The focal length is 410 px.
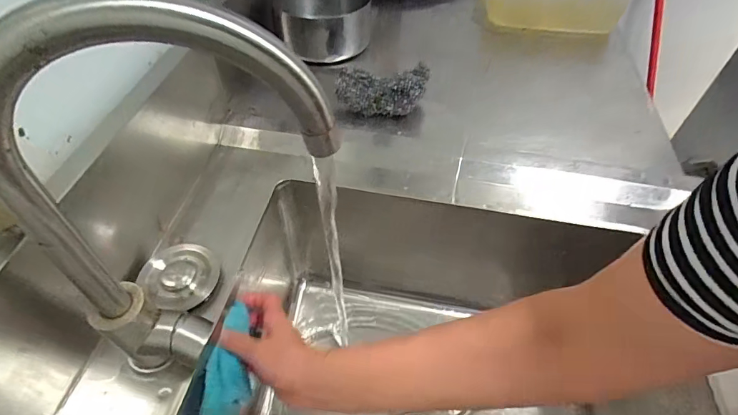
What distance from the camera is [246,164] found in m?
0.60

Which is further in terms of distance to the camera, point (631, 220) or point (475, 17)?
point (475, 17)

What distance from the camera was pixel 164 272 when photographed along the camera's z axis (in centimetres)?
44.6

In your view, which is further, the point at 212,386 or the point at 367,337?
the point at 367,337

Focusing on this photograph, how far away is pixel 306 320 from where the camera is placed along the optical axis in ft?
2.40

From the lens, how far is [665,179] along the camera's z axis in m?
0.56

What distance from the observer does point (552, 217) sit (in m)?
0.54

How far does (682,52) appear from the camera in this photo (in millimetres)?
1302

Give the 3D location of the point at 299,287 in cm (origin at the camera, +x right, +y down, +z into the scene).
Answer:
(-12.8, 14.7, 75.8)

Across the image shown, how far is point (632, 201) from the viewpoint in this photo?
0.56 metres

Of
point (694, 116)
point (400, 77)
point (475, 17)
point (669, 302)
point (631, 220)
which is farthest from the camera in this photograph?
point (694, 116)

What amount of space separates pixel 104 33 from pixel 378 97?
48.4 centimetres

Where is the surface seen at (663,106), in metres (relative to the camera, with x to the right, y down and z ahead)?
(1.072, -0.368, 1.498)

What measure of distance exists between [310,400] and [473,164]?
1.207 feet

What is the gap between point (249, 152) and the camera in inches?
23.68

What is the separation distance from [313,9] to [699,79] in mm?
1393

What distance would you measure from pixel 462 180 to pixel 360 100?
206mm

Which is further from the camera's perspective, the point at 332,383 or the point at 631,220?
the point at 631,220

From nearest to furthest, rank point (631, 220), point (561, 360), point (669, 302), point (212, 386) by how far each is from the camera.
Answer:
point (669, 302)
point (561, 360)
point (212, 386)
point (631, 220)

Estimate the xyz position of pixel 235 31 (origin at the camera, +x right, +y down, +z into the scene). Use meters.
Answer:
(-0.063, -0.083, 0.194)

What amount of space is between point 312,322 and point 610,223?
494mm

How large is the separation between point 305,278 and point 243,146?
277mm

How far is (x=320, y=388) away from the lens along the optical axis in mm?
387
